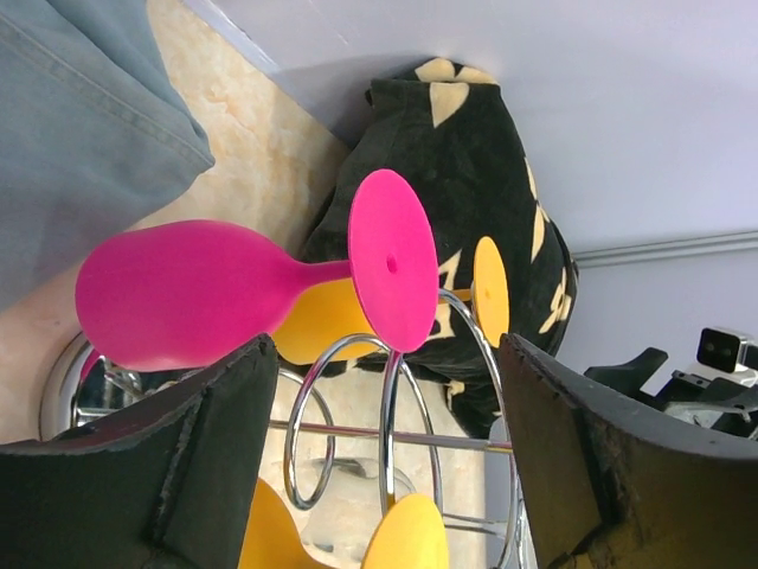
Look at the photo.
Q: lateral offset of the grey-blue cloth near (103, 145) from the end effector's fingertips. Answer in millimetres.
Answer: 180 left
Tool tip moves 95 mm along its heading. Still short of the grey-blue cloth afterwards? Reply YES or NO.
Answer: YES
